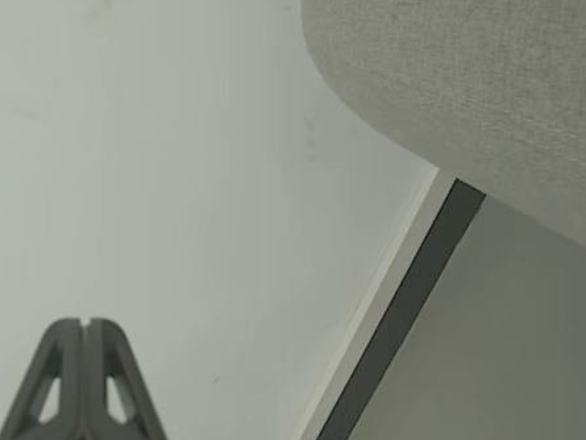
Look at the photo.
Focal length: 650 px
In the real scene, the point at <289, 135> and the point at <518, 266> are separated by 0.258 m, point to point.
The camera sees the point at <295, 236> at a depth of 0.689 m.
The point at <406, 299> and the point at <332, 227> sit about 0.127 m from each other.
